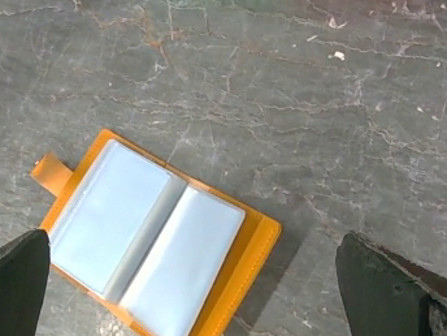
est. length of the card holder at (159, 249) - 91 mm
